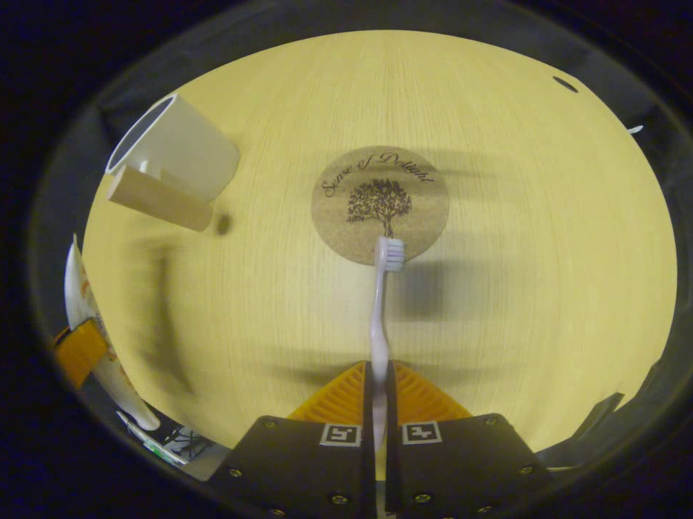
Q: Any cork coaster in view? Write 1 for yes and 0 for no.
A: 1
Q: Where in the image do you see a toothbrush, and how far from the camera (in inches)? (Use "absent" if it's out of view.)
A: [380, 317], 6 inches
